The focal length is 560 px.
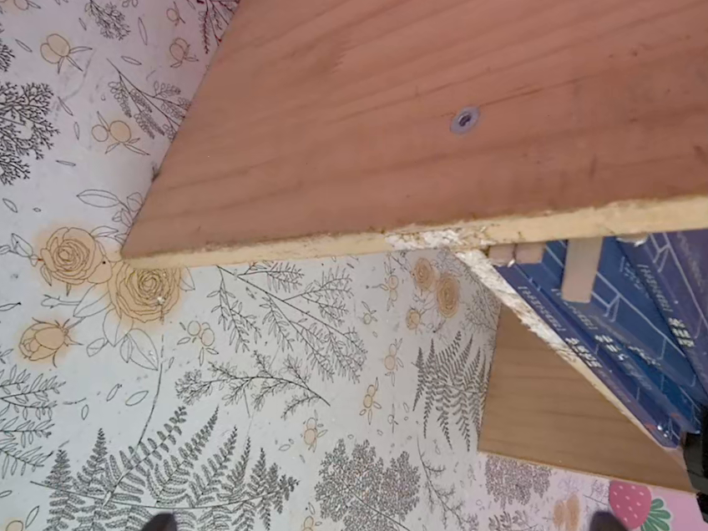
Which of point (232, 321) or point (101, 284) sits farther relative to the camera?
point (232, 321)

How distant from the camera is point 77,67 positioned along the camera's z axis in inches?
11.47

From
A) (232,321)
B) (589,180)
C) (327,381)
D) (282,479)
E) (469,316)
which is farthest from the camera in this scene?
(469,316)

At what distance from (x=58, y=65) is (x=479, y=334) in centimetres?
41.5

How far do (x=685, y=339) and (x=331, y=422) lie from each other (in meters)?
0.26

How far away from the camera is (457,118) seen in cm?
18.0

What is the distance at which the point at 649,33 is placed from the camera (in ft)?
0.47

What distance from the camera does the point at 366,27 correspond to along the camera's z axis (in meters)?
0.24

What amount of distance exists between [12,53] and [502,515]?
541 millimetres

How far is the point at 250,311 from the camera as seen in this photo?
36.5 centimetres

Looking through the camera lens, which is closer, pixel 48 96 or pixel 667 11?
pixel 667 11

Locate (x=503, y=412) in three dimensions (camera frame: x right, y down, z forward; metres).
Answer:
(0.146, 0.130, 0.544)

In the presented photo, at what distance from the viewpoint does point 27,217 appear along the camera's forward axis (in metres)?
0.28

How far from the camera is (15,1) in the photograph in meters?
0.27

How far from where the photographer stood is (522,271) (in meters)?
0.17

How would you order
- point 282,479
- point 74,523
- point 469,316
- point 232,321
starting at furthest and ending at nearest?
point 469,316, point 282,479, point 232,321, point 74,523

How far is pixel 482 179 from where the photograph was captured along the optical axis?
0.528 feet

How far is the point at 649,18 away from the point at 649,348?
111 millimetres

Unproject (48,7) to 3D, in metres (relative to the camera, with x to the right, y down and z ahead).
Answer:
(-0.152, -0.122, 0.282)

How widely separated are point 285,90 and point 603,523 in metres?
0.22

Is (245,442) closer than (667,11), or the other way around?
(667,11)

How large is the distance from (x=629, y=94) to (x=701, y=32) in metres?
0.02

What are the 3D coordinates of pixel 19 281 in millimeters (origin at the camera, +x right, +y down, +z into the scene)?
(-154, 6, 273)
